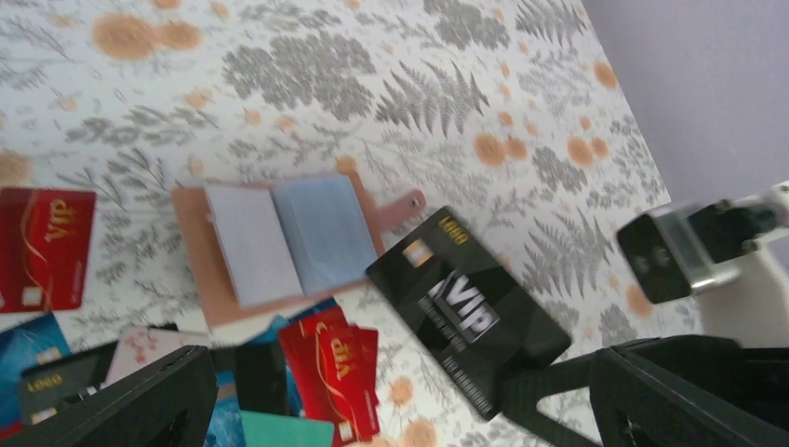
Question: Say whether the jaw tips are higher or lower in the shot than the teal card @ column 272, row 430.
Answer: higher

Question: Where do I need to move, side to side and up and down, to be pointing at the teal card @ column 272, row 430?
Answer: left by 9.0 centimeters and down by 17.9 centimeters

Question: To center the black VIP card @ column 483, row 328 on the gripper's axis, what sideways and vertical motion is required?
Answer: right by 3.6 centimeters and down by 4.7 centimeters

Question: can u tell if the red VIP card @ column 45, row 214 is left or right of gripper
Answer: left

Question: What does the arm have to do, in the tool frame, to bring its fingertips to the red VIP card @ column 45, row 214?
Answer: left by 24.5 centimeters, down by 3.9 centimeters and forward by 17.4 centimeters

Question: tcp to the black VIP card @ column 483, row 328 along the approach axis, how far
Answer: about 7.2 centimeters

